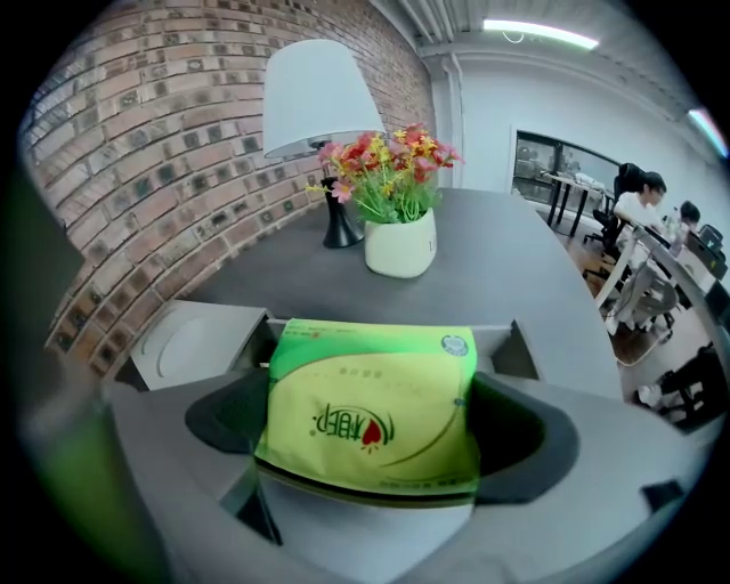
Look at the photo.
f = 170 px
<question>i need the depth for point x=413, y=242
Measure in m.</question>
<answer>0.213 m</answer>
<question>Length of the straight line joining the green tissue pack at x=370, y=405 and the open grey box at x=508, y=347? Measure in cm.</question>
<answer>11.8 cm</answer>
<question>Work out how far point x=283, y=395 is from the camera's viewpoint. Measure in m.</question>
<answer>0.081 m</answer>
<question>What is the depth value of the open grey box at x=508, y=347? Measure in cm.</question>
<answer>11.0 cm</answer>
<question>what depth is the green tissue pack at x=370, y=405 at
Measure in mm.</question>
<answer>72 mm</answer>
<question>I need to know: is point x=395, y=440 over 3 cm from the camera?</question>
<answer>yes</answer>
